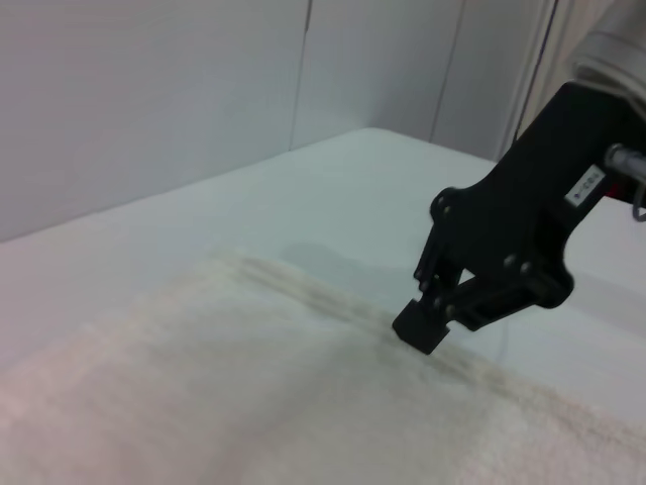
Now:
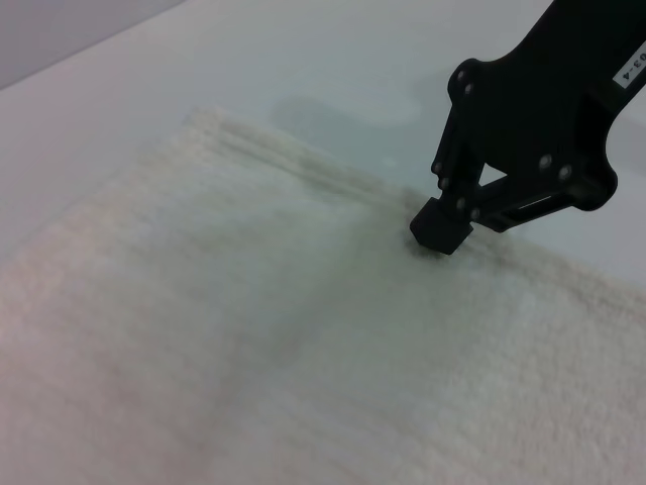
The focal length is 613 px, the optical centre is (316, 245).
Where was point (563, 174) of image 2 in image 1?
[524, 268]
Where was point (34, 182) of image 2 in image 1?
[69, 279]
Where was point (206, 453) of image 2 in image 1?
out of view
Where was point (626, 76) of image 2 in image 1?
[577, 195]
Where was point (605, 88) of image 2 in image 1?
[559, 205]
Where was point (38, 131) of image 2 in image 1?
[79, 243]
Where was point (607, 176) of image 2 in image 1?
[563, 278]
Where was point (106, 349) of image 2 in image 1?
[109, 412]
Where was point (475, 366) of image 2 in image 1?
[458, 460]
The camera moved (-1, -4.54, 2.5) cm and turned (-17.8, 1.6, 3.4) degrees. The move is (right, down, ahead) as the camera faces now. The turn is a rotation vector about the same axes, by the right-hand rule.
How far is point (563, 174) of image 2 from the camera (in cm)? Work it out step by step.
Same point in image 1: (524, 268)
Lens distortion: small
Without the rotation = (524, 268) rotated by (17.8, -1.6, -3.4) degrees = (508, 61)
Shift in y = 61 − 174 = -113 px
Pixels from centre = 61 − 245 = -184 px
Depth = (focal length × move down − pixels from centre × move ahead) ÷ shift = (613 × (-4.54) − (-184) × 2.5) ÷ (-113) = (-2783.02 − (-460)) ÷ (-113) = -2323.02 ÷ (-113) = 20.6 cm
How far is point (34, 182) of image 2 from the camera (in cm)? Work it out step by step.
Same point in image 1: (69, 279)
Lens distortion: small
Without the rotation = (69, 279) rotated by (17.8, -1.6, -3.4) degrees = (38, 100)
Shift in y = 100 − 182 = -82 px
Pixels from centre = 100 − 245 = -145 px
Depth = (focal length × move down − pixels from centre × move ahead) ÷ shift = (613 × (-4.54) − (-145) × 2.5) ÷ (-82) = (-2783.02 − (-362.5)) ÷ (-82) = -2420.52 ÷ (-82) = 29.5 cm
